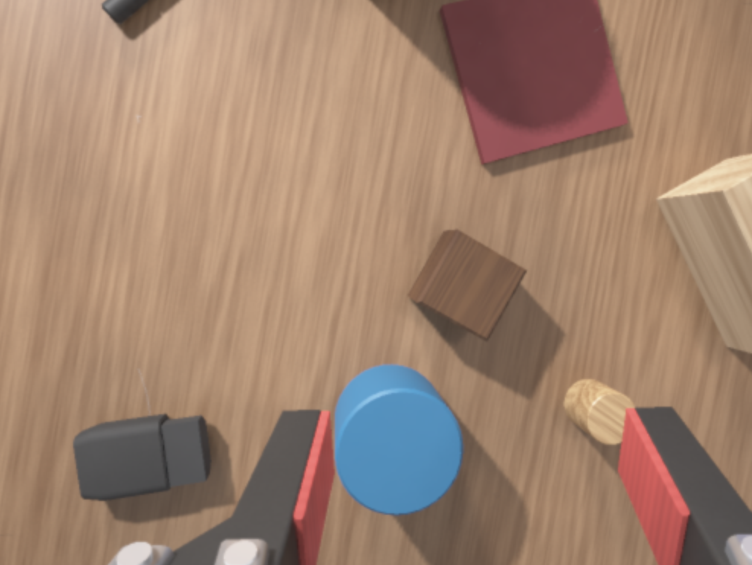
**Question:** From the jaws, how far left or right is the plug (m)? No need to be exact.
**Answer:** 0.10m to the left to line up with the plug.

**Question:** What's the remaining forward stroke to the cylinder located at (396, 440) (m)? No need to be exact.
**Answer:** I'd say 0.05m.

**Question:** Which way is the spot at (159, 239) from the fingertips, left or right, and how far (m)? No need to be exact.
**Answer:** 0.10m to the left to line up with the spot at (159, 239).

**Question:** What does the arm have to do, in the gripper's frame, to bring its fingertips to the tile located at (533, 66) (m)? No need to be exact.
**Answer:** 0.03m to the right, 0.07m up and 0.13m forward, relative to the hand.

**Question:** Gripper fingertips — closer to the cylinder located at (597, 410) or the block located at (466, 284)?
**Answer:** The block is nearer.

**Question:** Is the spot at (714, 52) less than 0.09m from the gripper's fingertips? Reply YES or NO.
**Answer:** NO

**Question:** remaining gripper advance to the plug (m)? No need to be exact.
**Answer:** Around 0.06m forward.

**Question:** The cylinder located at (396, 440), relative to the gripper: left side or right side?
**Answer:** The cylinder located at (396, 440)? left.

